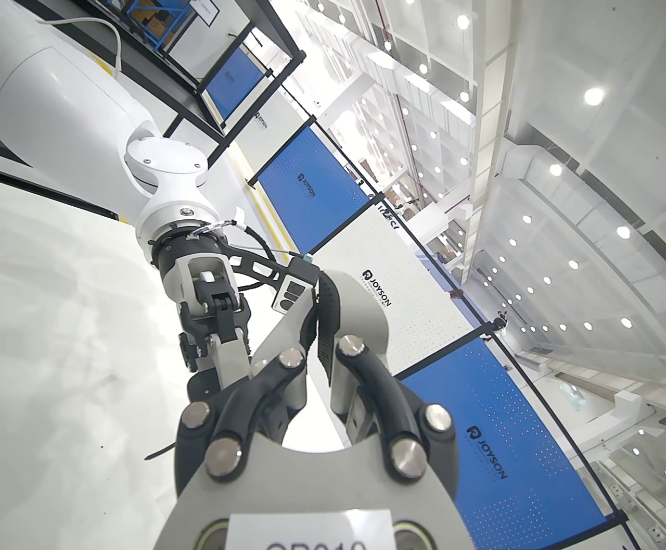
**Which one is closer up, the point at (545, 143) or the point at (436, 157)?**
The point at (545, 143).

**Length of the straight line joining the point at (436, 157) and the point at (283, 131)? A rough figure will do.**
3.8 m.

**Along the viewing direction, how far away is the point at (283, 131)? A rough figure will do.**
2.2 m.

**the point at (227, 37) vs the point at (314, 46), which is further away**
The point at (314, 46).

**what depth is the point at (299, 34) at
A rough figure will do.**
4.0 m.

